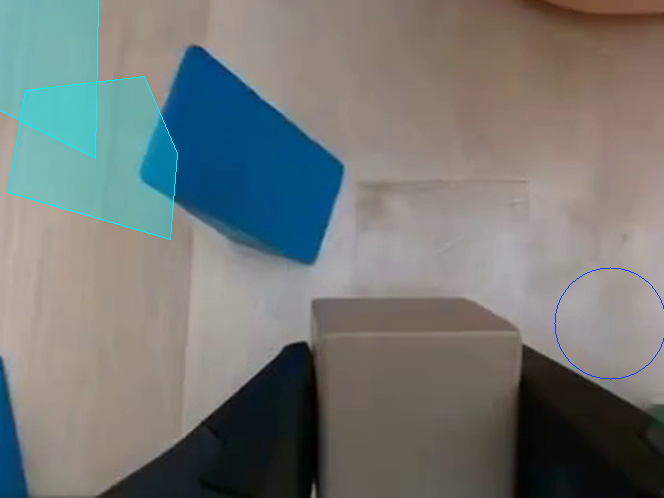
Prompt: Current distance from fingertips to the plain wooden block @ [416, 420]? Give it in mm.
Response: 23 mm.

